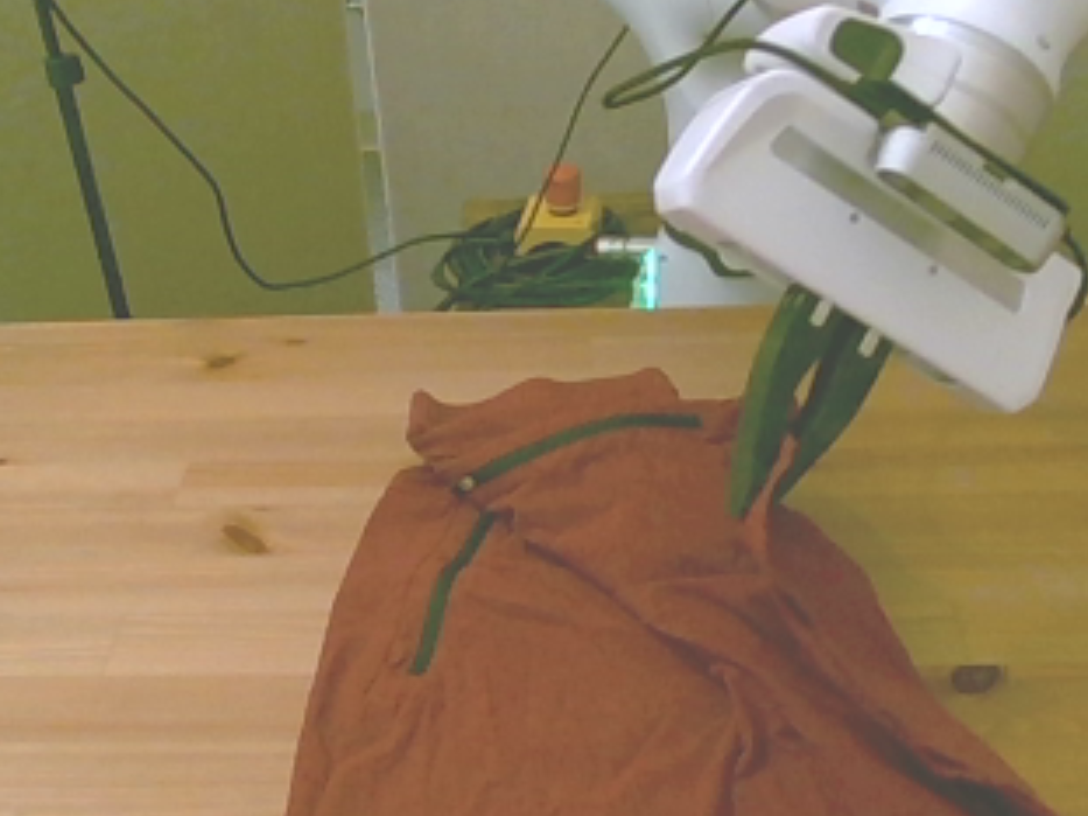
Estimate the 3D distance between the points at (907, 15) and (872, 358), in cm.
14.8
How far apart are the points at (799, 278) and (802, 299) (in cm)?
1.1
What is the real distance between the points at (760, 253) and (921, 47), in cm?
10.7
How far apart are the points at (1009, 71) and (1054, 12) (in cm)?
3.7
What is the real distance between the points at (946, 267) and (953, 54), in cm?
9.0
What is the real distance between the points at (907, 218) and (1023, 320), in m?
0.072
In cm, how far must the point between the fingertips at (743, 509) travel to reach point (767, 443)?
3.2
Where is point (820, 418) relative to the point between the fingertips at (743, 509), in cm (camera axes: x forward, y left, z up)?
-0.4, -3.3, 4.0
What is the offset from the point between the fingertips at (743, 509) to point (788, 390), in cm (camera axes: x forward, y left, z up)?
-0.9, -1.8, 5.2
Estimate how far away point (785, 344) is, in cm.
58.4
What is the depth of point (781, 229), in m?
0.572
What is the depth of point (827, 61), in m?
0.558
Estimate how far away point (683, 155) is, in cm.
56.7
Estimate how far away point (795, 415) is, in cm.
58.6
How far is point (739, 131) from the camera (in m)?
0.561
